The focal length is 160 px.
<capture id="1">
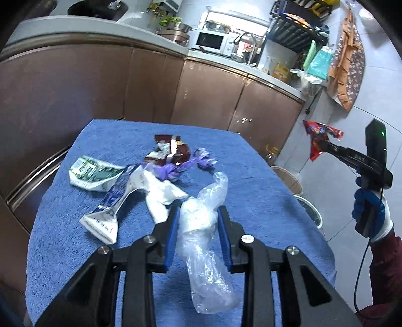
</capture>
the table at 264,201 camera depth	35 cm
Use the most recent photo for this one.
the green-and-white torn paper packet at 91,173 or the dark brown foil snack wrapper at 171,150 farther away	The dark brown foil snack wrapper
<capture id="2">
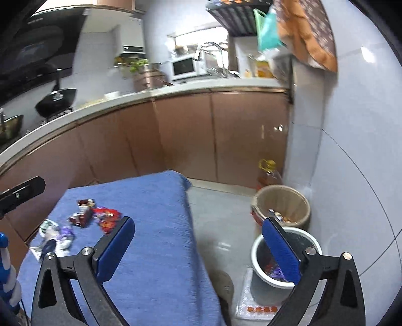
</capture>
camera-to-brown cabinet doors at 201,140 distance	102 cm
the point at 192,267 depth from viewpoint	26 cm
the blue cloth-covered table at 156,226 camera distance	36 cm
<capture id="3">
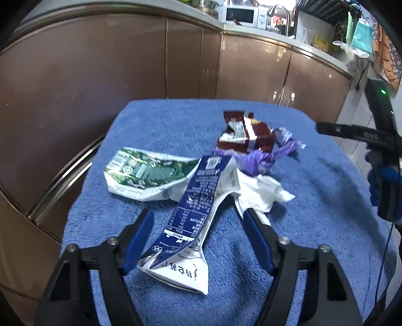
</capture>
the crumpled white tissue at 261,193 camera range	17 cm
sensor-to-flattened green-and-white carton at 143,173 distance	19 cm
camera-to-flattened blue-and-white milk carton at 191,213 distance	13 cm
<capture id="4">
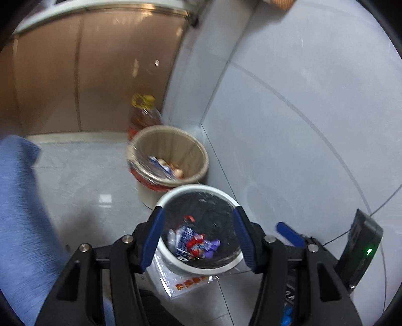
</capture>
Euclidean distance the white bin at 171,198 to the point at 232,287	43 cm
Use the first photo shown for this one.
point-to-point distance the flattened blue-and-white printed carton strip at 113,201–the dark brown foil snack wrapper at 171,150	19 cm
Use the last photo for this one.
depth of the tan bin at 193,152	62 cm
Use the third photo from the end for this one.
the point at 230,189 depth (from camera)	112 cm
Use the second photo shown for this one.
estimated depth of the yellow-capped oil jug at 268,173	82 cm
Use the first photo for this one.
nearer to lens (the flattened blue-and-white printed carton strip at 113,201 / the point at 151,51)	The flattened blue-and-white printed carton strip at 113,201
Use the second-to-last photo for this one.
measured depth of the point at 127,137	28 cm
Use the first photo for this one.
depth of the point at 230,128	111 cm
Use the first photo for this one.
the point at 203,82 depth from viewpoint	96 cm
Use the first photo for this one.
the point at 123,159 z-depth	33 cm
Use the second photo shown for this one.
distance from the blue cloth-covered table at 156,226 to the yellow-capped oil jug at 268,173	70 cm
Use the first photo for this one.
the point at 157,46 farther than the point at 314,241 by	26 cm
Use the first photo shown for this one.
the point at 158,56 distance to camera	60 cm
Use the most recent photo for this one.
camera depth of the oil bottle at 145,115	62 cm
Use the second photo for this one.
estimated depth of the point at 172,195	46 cm
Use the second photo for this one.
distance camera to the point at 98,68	94 cm
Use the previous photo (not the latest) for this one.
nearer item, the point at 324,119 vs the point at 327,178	The point at 327,178
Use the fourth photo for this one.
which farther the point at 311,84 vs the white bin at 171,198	The white bin at 171,198
